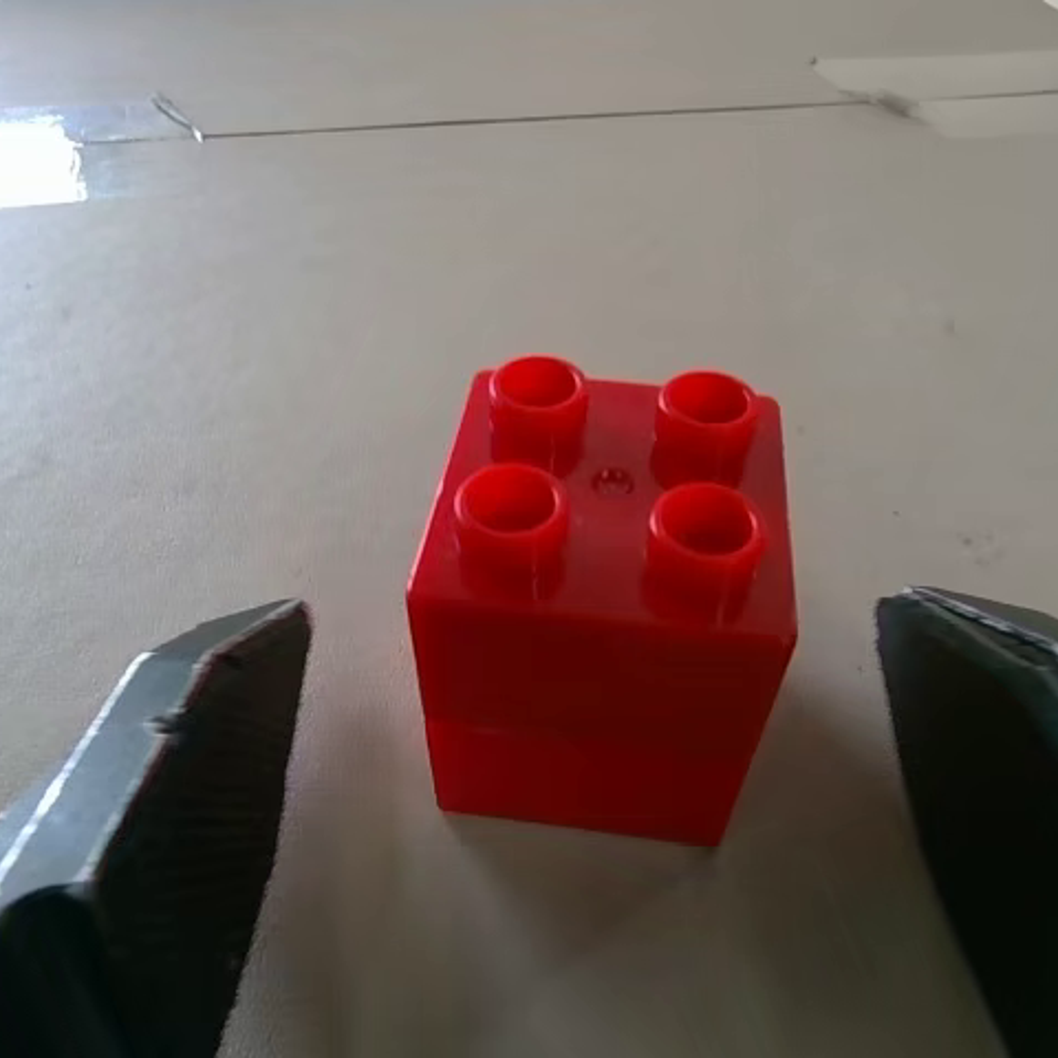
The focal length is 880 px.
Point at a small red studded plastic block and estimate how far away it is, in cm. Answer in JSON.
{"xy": [602, 598], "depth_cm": 7.1}
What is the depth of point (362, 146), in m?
0.210
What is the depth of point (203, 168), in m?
0.204
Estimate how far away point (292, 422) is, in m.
0.138
